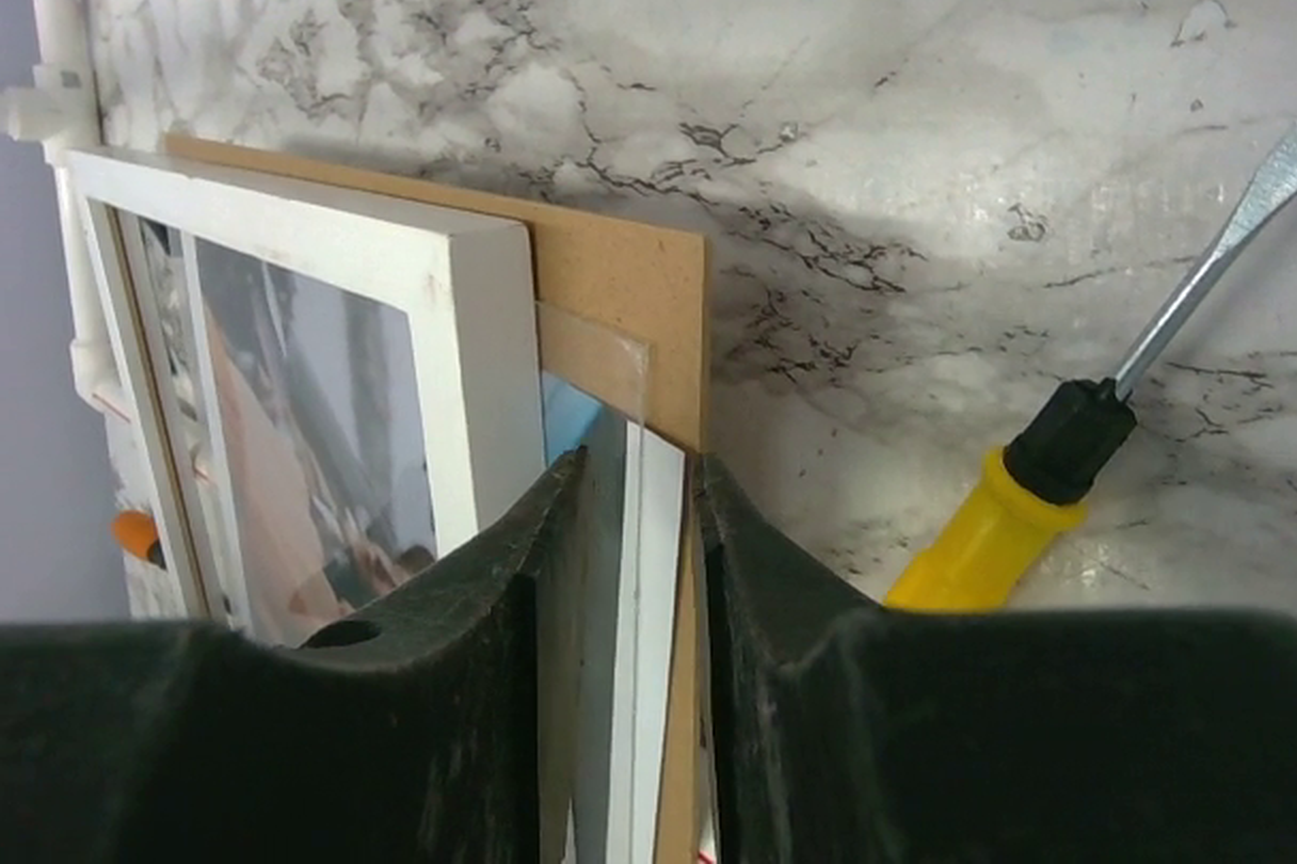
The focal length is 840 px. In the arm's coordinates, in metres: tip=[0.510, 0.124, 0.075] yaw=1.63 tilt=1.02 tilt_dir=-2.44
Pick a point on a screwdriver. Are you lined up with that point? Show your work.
Screwdriver: at (1033, 489)
Where the gripper would land, going straight down: (824, 419)
Gap right in the image: about 0.054 m
Gap up in the image: about -0.003 m
Image right, in the arm's axes = (cos(yaw), sin(yaw)) = (cos(1.63), sin(1.63)) = (-0.059, 0.998)
Image up, in the arm's axes = (-sin(yaw), cos(yaw)) = (-0.998, -0.059)
Move = gap right * image right + gap up * image up = 0.054 * (-0.059, 0.998) + (-0.003) * (-0.998, -0.059) = (0.000, 0.054) m
Target = tip + move = (0.510, 0.124) + (0.000, 0.054) = (0.510, 0.178) m
Distance to move = sqrt(0.000^2 + 0.054^2) = 0.054 m
Lined up (within 0.02 m)? 0.054 >= 0.02, so no
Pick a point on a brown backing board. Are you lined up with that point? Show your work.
Brown backing board: at (630, 276)
Where the gripper would land, going straight down: (824, 419)
Gap right in the image: about -0.015 m
Gap up in the image: about 0.033 m
Image right, in the arm's axes = (cos(yaw), sin(yaw)) = (cos(1.63), sin(1.63)) = (-0.059, 0.998)
Image up, in the arm's axes = (-sin(yaw), cos(yaw)) = (-0.998, -0.059)
Move = gap right * image right + gap up * image up = -0.015 * (-0.059, 0.998) + 0.033 * (-0.998, -0.059) = (-0.032, -0.017) m
Target = tip + move = (0.510, 0.124) + (-0.032, -0.017) = (0.478, 0.107) m
Distance to move = sqrt((-0.032)^2 + (-0.017)^2) = 0.036 m
Lined up (within 0.02 m)? 0.036 >= 0.02, so no
